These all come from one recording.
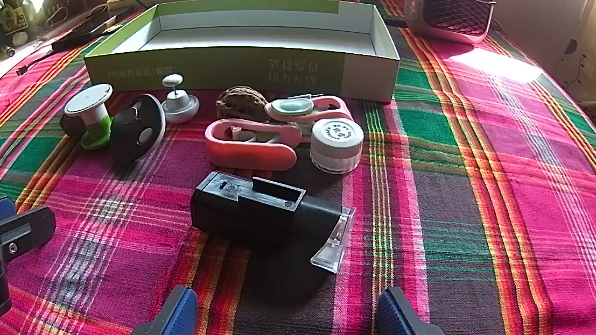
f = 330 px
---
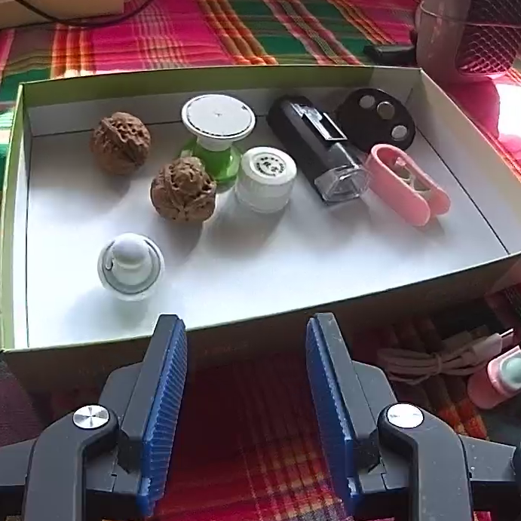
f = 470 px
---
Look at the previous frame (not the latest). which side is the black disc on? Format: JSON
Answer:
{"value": "left"}
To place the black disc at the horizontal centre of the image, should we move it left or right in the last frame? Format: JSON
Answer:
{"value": "left"}
